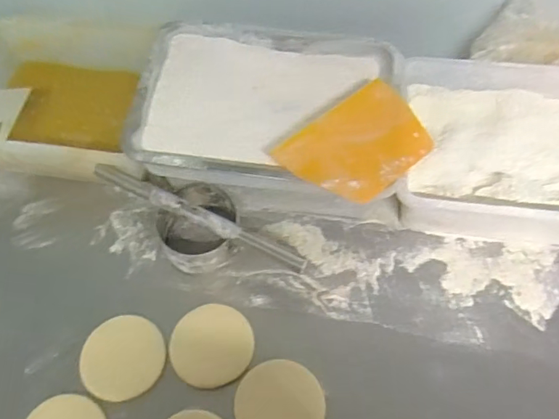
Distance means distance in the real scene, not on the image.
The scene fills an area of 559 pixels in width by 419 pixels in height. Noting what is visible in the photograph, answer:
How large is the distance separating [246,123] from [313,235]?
0.187m

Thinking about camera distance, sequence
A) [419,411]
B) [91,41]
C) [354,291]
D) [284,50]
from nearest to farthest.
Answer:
[419,411]
[354,291]
[284,50]
[91,41]

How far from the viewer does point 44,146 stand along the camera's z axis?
692 mm

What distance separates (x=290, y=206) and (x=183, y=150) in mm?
168

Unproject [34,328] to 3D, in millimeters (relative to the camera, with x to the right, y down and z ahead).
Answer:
(-316, 153, 627)

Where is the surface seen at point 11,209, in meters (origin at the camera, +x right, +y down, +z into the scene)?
(-0.401, 0.000, 0.727)

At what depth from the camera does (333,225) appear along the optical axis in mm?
709

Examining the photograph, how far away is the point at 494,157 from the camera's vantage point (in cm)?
72.0

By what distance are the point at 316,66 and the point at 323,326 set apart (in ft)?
1.240

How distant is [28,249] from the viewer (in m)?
0.689

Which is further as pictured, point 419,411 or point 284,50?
point 284,50

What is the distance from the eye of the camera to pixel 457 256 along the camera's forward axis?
67.9cm

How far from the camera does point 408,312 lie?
64.3 centimetres

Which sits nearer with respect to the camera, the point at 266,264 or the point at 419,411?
the point at 419,411

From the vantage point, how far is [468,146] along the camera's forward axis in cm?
71.5

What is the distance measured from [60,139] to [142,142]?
9.01 inches

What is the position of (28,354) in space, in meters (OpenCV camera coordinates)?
(-0.314, 0.181, 0.607)

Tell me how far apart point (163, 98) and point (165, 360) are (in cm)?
35.4

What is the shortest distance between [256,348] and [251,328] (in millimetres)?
26

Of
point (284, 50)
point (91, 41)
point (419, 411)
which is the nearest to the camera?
point (419, 411)

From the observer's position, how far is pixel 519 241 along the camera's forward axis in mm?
700

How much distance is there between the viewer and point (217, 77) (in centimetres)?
72.7

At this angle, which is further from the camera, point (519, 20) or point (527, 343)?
point (519, 20)
